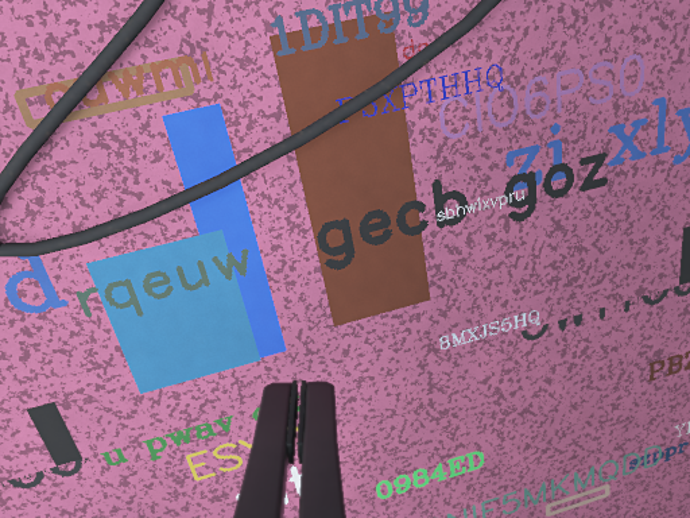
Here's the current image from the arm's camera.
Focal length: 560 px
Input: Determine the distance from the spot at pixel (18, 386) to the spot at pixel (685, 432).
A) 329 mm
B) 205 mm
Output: A)
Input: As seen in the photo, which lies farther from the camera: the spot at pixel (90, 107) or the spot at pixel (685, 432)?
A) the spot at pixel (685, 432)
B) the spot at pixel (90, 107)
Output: A)
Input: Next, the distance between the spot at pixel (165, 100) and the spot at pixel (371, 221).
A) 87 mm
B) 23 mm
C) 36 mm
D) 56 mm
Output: A)
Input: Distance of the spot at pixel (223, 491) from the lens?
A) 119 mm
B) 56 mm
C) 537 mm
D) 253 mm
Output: D)
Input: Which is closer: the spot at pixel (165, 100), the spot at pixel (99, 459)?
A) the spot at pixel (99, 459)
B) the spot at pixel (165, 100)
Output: B)
